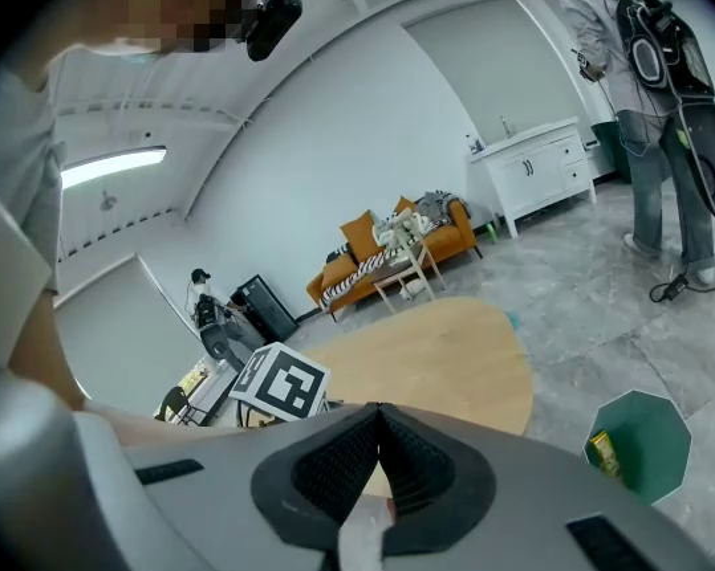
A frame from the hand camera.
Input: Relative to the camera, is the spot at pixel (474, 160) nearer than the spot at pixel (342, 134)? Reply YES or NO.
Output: YES
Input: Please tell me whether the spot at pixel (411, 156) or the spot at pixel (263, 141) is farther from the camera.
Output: the spot at pixel (263, 141)
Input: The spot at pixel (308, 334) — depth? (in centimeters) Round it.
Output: 252 centimeters
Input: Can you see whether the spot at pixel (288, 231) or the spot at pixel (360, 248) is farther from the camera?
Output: the spot at pixel (288, 231)
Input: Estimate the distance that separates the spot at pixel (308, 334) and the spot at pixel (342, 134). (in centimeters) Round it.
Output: 237 centimeters
